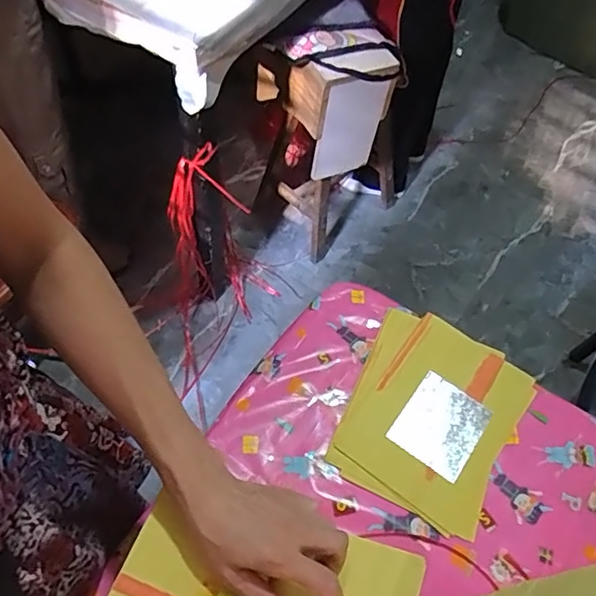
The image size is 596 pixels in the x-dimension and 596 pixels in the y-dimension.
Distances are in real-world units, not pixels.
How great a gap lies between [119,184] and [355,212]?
799 mm

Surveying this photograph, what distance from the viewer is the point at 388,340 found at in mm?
716

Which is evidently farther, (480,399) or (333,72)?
(333,72)

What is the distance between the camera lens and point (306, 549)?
1.412 feet

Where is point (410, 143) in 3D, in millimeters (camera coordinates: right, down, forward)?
(380, -523, 1873)

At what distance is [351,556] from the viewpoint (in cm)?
45.8

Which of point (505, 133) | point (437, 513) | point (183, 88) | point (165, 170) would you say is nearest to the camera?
point (437, 513)

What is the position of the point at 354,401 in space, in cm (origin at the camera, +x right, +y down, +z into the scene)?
(6.9, 12.5, 67.5)

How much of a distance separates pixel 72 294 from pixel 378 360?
0.408m

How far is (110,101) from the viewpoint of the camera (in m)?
1.732

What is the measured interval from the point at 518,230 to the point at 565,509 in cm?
130.3

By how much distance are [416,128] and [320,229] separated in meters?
0.483

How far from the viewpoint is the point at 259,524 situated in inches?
16.75

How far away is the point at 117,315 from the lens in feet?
1.406

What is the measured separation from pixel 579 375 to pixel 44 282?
57.94 inches

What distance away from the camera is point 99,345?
414mm

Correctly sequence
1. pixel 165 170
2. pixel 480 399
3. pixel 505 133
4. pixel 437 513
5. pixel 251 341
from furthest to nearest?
pixel 505 133
pixel 165 170
pixel 251 341
pixel 480 399
pixel 437 513

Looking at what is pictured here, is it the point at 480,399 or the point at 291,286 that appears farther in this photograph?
the point at 291,286

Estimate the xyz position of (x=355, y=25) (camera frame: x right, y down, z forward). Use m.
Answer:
(0.131, -0.617, 1.256)

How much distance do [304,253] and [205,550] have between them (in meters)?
1.325

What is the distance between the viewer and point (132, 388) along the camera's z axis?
0.423 meters

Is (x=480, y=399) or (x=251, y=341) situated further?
(x=251, y=341)

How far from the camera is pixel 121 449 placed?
56.1 cm
